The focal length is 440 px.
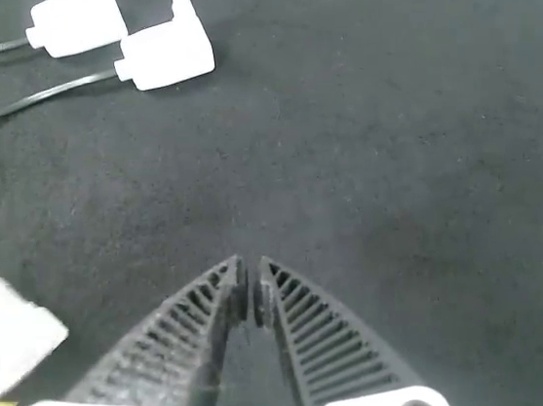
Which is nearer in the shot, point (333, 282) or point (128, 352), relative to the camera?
point (128, 352)

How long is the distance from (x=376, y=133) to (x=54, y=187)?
18.3cm

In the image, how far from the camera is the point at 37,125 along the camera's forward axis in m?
0.26

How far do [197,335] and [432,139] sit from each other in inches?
7.84

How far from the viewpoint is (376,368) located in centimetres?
8.9

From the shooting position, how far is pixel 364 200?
0.24 m

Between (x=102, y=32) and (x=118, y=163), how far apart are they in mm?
83

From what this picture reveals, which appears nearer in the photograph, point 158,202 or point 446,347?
point 446,347

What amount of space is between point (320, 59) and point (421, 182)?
0.10 meters

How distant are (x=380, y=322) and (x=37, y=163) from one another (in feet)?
0.67

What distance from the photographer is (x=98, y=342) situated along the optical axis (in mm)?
219

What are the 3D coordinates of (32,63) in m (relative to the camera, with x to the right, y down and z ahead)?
(-0.145, -0.085, 0.274)

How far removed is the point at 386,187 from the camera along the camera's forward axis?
0.24m

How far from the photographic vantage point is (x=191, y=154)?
25.2 cm

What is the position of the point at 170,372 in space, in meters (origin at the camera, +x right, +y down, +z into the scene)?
(-0.020, 0.033, 0.087)

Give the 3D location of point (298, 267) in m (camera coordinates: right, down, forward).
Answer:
(0.014, 0.034, 0.230)

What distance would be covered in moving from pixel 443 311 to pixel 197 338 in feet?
0.53

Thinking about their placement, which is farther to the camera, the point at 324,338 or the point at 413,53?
the point at 413,53

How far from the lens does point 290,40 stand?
0.28 meters

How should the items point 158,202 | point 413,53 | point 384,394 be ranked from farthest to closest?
1. point 413,53
2. point 158,202
3. point 384,394

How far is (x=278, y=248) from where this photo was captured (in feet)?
0.77

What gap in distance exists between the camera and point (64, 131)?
258 millimetres

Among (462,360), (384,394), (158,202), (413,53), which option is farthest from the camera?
(413,53)
